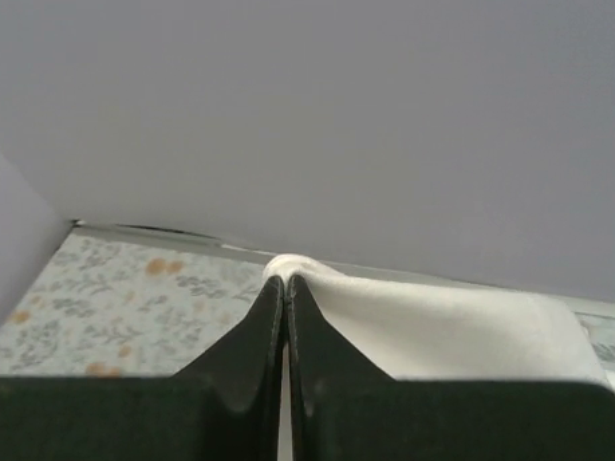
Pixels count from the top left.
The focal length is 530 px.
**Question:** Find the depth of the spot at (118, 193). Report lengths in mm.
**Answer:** About 933 mm.

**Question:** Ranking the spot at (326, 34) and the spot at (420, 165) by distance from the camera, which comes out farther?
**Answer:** The spot at (420, 165).

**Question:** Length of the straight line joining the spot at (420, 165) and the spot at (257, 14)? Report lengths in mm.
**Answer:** About 255 mm.

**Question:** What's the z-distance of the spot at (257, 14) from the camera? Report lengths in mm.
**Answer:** About 552 mm.

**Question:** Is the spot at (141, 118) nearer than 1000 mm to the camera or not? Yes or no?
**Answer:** Yes.

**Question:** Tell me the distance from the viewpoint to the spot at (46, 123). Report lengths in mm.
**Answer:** About 842 mm.

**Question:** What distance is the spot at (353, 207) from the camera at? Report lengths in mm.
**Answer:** About 737 mm.

